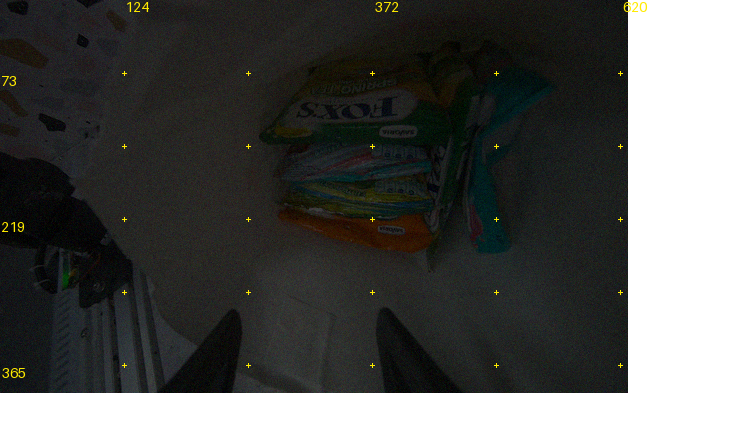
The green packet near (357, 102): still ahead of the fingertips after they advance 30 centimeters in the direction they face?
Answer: No
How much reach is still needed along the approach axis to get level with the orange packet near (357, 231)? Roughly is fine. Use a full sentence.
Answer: Ignoring sideways offset, the orange packet near (357, 231) is ahead of the fingertips along the gripper's axis by 10 centimeters.
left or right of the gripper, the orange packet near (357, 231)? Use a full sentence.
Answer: In this image, the orange packet near (357, 231) sits on the gripper's right.
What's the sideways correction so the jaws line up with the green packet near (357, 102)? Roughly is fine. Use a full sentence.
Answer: The left/right gap between the gripper fingers and the green packet near (357, 102) measures 4 centimeters right.
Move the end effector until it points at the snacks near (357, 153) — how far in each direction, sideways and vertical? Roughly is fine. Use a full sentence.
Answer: The alignment correction needed for the snacks near (357, 153) in the gripper's own frame is 4 centimeters right and 3 centimeters up.
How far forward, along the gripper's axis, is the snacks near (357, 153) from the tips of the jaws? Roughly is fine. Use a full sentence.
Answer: Projected onto the approach axis, the distance from the fingertips to the snacks near (357, 153) comes to 11 centimeters.
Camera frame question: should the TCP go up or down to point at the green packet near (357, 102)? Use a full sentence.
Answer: For the jaws to point directly at the green packet near (357, 102), the camera frame direction is up.
